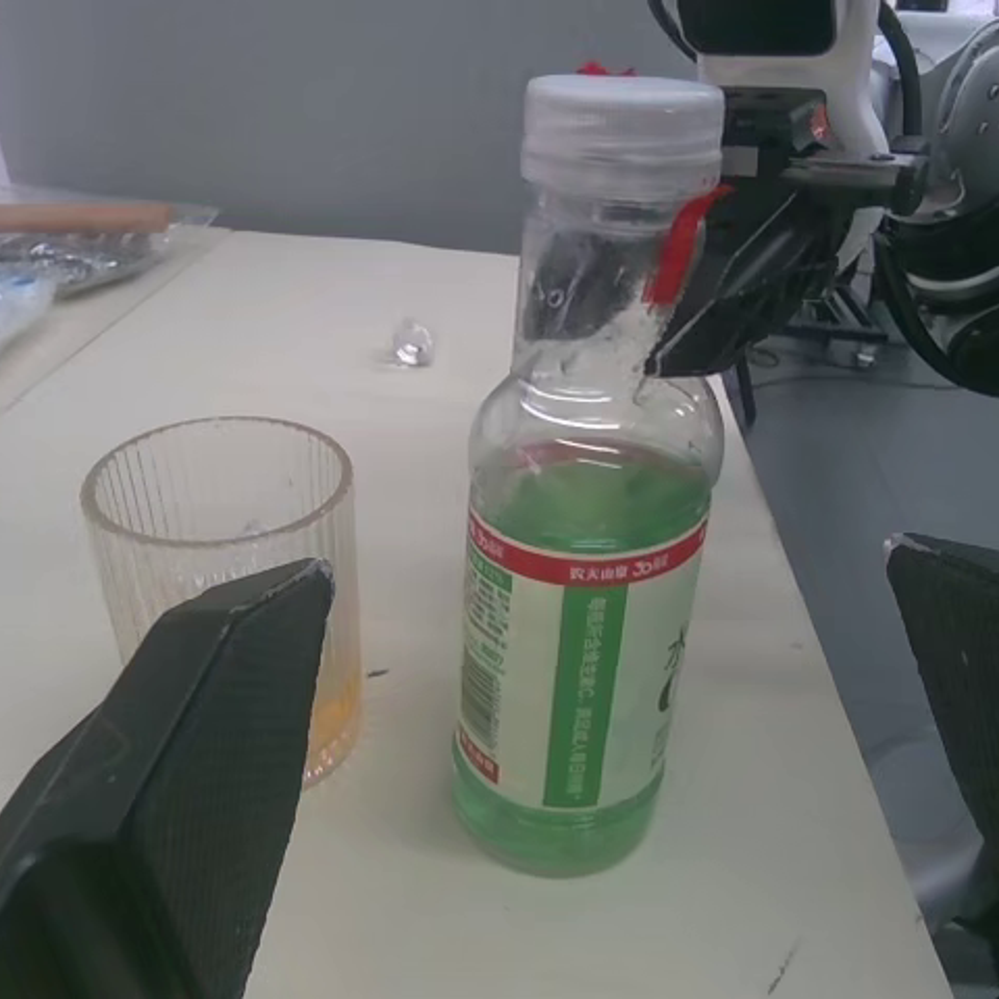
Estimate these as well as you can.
What's the 3D distance the bottle at (598, 456) to the white cap at (606, 136)? (Unit: centimetres)
6.2 cm
Determine the length of the white cap. (Unit: centimetres)
3.6 cm
Can you estimate how wide the bottle actually is? (Unit: centimetres)
5.3 cm
will need to grip the white cap, how wide is it
(Unit: centimetres)
2.2 cm
